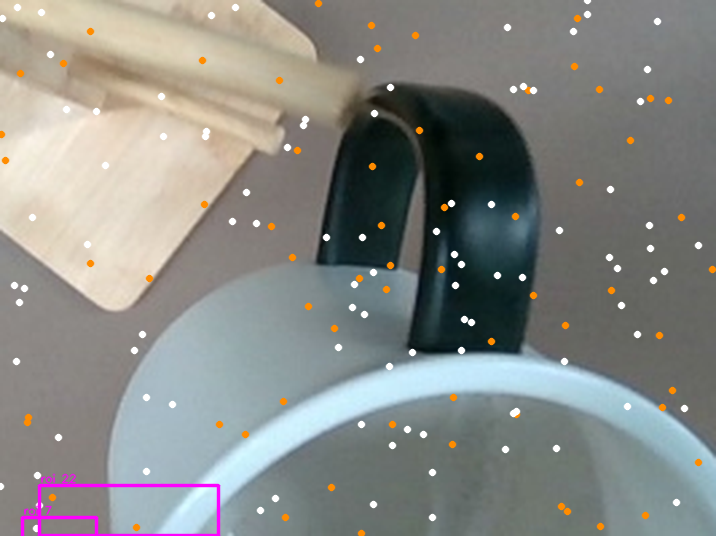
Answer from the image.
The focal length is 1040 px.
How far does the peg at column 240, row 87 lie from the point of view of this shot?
Roughly 176mm.

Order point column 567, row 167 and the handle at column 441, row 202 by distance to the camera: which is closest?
The handle at column 441, row 202.

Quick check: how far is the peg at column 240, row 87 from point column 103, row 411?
Roughly 358mm.

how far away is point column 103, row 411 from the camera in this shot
Roughly 502mm.

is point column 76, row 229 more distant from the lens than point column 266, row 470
Yes.

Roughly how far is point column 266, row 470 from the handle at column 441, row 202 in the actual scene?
Roughly 92mm.

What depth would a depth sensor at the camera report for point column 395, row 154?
Roughly 176mm.

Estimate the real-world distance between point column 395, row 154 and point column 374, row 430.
Roughly 62mm.

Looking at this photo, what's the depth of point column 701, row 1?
Roughly 523mm.

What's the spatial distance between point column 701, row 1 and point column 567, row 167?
Roughly 99mm.

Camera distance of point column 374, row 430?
Roughly 211mm.

